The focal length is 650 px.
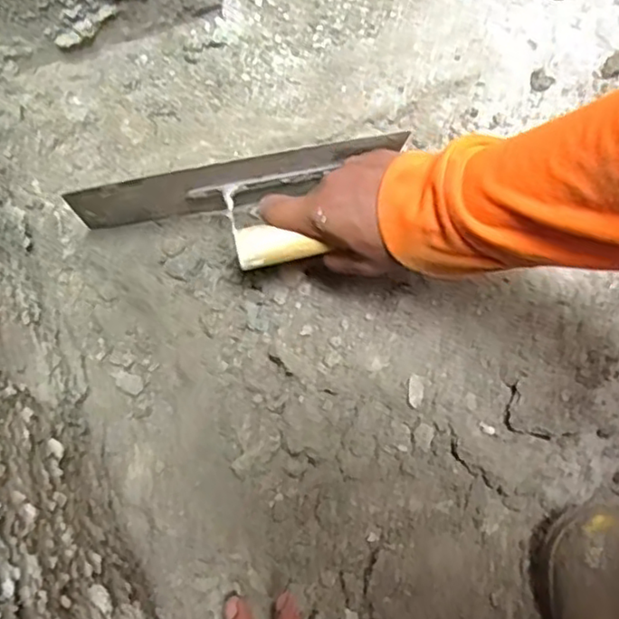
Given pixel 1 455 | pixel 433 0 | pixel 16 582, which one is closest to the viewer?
pixel 16 582

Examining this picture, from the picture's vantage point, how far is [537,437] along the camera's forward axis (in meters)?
0.524

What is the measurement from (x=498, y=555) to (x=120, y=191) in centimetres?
38.8

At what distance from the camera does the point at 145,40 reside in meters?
0.562

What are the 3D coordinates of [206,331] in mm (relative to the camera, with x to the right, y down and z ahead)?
(-83, 18, 529)

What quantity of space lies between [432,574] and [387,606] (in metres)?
0.042

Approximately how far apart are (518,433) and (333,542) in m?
0.170

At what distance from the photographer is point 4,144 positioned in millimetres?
530

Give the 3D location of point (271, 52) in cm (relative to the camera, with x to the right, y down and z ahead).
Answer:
(-3.5, -23.6, 60.0)

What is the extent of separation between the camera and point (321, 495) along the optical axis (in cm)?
49.5

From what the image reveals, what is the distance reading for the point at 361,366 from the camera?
0.522 metres

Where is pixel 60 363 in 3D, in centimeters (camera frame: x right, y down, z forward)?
(-16.8, 3.6, 43.9)

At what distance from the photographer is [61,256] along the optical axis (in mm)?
509

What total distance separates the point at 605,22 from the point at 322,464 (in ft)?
1.652

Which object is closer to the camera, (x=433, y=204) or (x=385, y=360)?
(x=433, y=204)

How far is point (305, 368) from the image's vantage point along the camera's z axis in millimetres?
532

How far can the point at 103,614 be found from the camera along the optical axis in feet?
0.960

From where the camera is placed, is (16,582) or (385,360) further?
(385,360)

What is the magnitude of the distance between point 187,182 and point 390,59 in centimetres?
24.6

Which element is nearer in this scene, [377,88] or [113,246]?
[113,246]

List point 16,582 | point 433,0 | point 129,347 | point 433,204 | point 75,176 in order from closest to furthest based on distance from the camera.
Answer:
point 16,582 → point 433,204 → point 129,347 → point 75,176 → point 433,0

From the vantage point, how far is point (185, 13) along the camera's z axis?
1.837 feet

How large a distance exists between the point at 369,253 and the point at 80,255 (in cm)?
22.7
